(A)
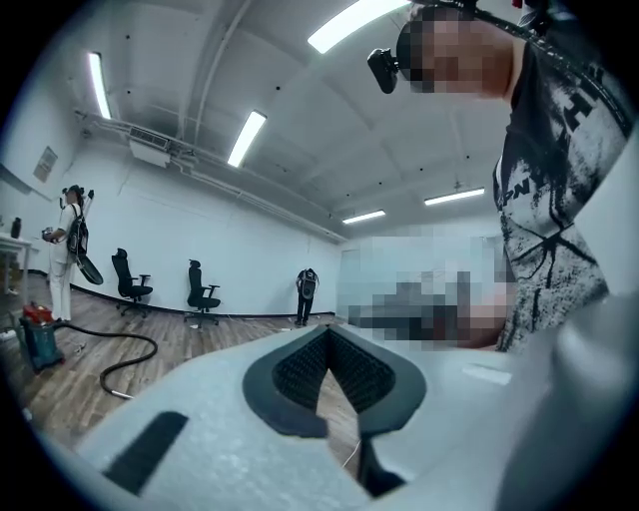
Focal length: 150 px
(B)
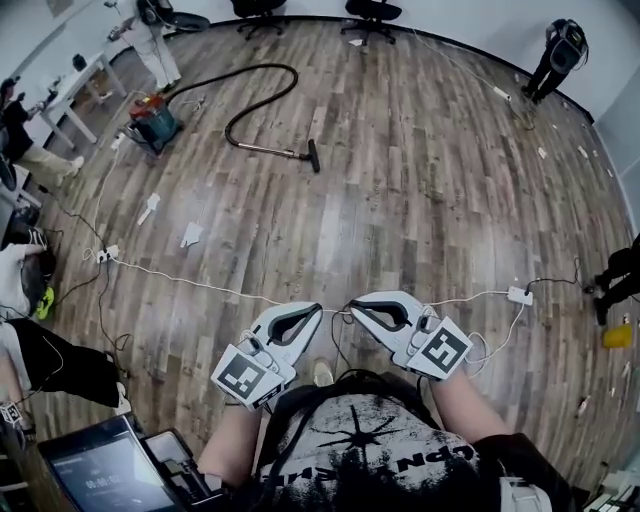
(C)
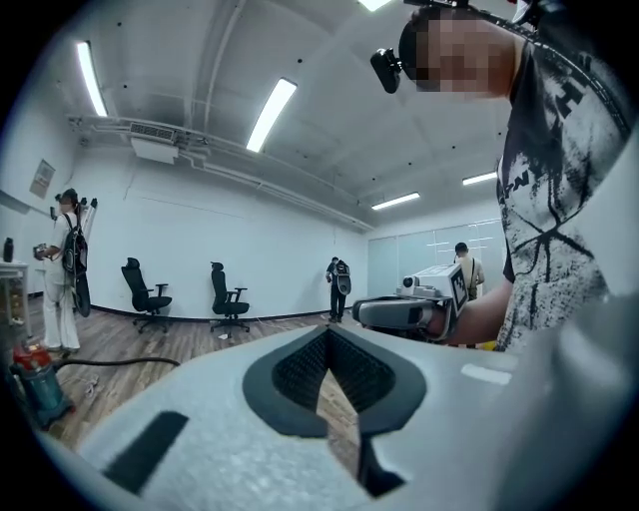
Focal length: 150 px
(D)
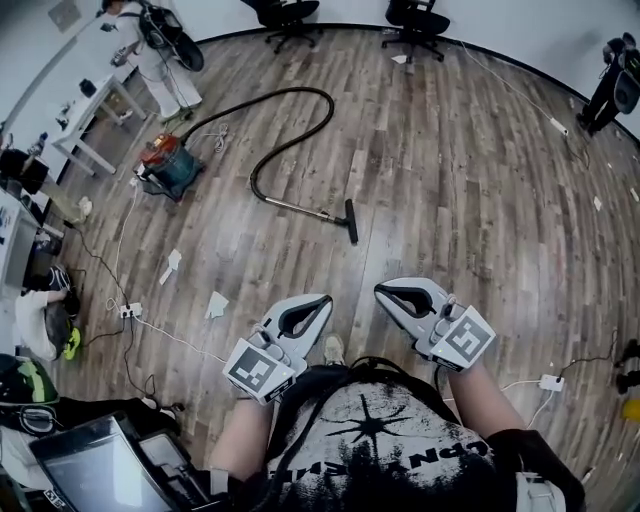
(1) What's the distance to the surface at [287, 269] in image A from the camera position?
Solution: 4.3 m
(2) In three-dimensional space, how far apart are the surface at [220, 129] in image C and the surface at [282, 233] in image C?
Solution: 2.5 m
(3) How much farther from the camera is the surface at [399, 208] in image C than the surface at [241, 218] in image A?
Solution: 1.0 m
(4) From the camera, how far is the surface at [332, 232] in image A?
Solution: 4.9 m
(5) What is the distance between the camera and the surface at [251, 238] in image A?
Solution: 3.6 m
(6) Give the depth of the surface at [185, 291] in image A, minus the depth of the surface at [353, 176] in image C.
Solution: -1.4 m
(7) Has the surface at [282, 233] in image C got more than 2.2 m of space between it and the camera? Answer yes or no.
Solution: yes
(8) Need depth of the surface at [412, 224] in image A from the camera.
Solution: 4.0 m
